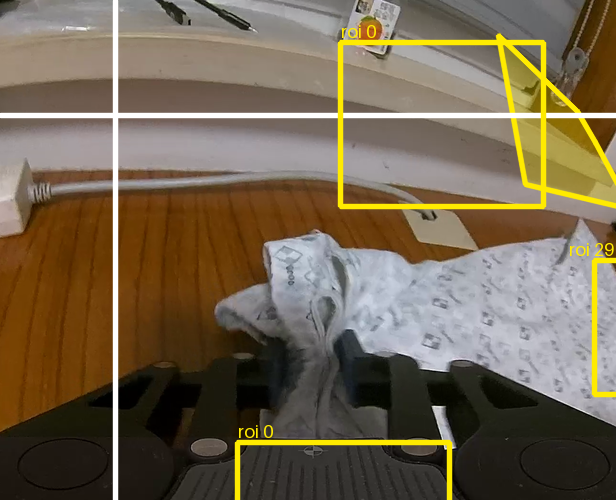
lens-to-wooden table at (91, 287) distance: 16.0 cm.
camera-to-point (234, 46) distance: 17.1 cm.
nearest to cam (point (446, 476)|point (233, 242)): Point (446, 476).
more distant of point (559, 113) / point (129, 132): Point (559, 113).
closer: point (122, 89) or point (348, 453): Point (348, 453).
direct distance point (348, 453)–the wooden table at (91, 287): 16.0 cm.
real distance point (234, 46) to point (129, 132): 10.6 cm.
